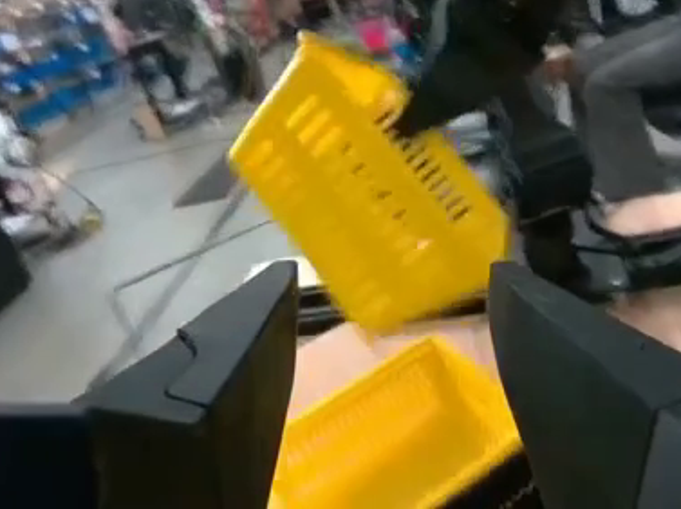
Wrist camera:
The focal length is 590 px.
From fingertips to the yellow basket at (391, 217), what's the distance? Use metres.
about 0.191 metres
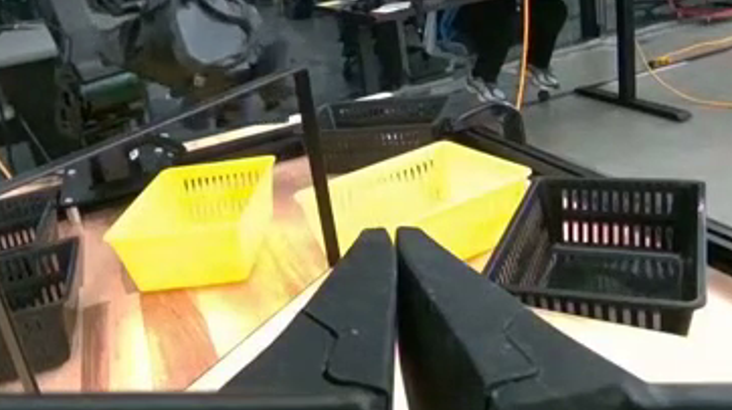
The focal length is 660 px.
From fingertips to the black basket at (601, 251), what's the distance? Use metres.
about 0.413 metres
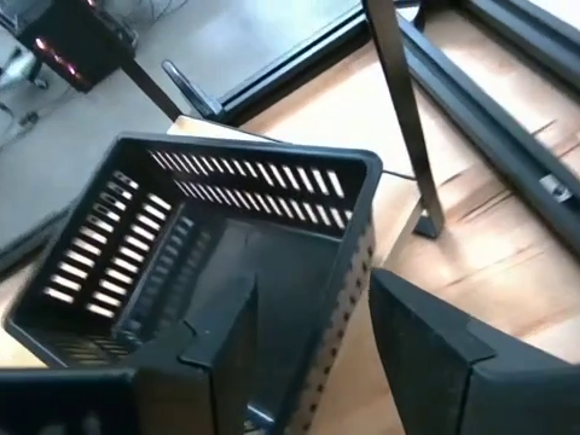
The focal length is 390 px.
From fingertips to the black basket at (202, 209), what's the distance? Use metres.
about 0.157 metres
